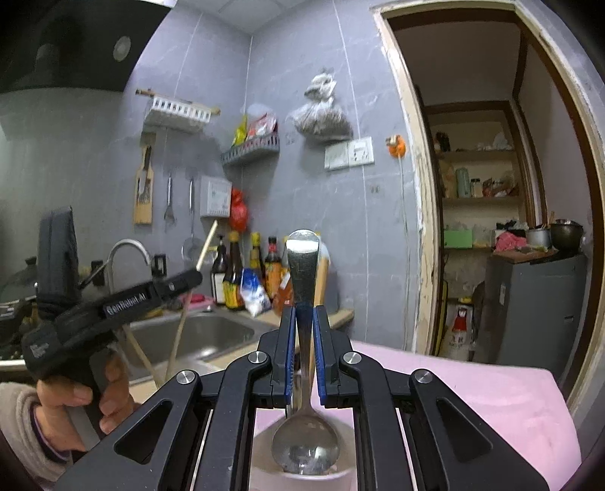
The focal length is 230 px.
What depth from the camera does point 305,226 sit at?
814 mm

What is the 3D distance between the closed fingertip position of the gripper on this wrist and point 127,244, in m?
0.574

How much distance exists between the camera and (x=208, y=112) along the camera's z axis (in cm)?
72.2

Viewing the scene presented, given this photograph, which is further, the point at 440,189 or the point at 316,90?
the point at 440,189

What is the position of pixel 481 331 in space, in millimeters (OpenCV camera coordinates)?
(1106, 485, 1035)

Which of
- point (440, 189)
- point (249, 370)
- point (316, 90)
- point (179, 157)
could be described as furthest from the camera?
point (440, 189)

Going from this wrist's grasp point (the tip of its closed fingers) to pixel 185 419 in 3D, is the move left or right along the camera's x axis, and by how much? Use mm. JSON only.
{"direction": "left", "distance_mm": 33}

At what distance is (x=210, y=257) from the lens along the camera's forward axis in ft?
2.843

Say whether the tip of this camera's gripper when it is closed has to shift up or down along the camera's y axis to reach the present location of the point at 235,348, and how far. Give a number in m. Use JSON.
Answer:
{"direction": "down", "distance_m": 0.173}

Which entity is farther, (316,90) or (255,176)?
(255,176)

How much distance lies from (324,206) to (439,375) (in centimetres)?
60.7

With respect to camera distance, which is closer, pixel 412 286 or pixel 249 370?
pixel 249 370

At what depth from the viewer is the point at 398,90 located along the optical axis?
0.563 metres

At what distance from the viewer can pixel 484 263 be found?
1.376m

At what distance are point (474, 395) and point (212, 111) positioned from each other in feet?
3.588

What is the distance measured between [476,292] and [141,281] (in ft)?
5.925

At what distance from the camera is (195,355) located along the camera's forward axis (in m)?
0.666

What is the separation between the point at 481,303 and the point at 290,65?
170.8 centimetres

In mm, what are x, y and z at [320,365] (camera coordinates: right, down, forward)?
(8, 41, 77)

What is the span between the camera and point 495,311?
816 mm

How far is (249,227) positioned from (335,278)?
47.6cm

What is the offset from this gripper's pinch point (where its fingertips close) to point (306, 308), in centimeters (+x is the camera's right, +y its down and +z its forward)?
(0.2, -1.0, -1.9)

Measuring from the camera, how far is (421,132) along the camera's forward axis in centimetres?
56.0

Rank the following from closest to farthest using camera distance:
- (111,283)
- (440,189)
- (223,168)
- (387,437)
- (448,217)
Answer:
(387,437), (111,283), (223,168), (440,189), (448,217)

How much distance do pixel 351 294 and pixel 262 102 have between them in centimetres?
92.5

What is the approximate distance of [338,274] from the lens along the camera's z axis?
2.446 feet

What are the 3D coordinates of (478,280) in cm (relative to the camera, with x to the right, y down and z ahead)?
(136.6, 21.9, 139.2)
